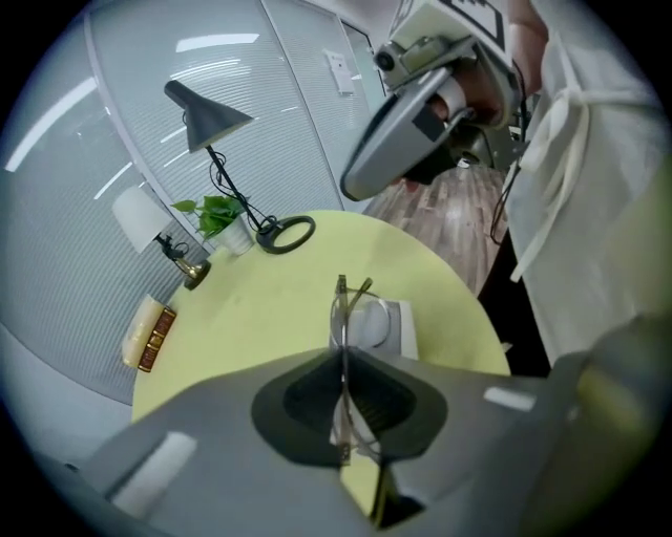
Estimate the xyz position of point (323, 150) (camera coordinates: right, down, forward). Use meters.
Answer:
(-0.126, -0.962, 1.115)

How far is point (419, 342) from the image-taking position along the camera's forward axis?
161mm

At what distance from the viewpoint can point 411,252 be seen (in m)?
0.251

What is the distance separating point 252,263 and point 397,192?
1875 millimetres

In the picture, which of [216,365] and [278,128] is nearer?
[216,365]

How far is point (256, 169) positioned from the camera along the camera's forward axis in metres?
0.756

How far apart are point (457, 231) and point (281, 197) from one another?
4.402ft

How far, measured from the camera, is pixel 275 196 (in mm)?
906

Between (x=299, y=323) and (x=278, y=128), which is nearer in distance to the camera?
(x=299, y=323)

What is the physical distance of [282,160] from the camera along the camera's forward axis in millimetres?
870

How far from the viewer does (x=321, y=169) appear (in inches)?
45.58

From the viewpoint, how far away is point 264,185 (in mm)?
821

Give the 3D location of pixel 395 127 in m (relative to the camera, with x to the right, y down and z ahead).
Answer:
(0.031, -0.078, 0.068)

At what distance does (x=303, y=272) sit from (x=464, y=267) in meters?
1.071

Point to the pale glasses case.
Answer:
(398, 327)

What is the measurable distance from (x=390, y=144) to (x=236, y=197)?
18.21 inches

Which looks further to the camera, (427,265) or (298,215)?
(298,215)

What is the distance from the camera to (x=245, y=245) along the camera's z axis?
435mm

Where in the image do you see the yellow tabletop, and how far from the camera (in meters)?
(293, 305), 0.254 meters
